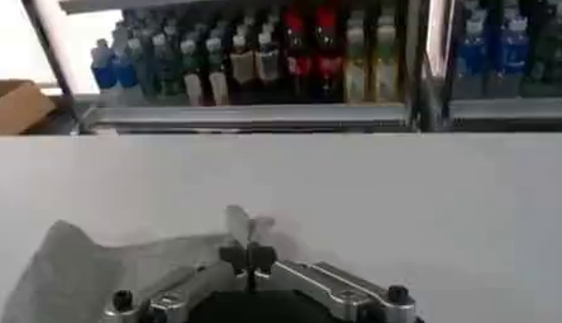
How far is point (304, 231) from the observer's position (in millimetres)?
235

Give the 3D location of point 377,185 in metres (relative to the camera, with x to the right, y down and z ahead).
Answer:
(0.057, 0.015, 0.259)

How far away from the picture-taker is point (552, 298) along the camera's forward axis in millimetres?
191

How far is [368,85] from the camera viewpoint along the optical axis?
108.0cm

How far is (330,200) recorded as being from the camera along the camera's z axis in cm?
25.1

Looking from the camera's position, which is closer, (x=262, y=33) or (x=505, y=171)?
(x=505, y=171)

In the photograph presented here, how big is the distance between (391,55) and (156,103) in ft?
2.154

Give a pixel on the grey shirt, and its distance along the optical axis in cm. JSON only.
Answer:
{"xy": [62, 286], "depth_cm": 21.0}

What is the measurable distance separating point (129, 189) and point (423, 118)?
34.45 inches

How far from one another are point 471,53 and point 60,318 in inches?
38.77

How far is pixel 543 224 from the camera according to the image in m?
0.224

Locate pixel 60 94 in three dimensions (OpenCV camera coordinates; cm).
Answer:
(-113.5, -34.5, 204.4)

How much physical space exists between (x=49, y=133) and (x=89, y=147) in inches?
72.35

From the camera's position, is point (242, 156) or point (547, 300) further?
point (242, 156)

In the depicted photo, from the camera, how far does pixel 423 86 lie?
997mm

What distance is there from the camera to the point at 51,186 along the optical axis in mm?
295

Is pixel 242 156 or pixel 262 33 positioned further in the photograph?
pixel 262 33

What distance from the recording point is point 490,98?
101.3 cm
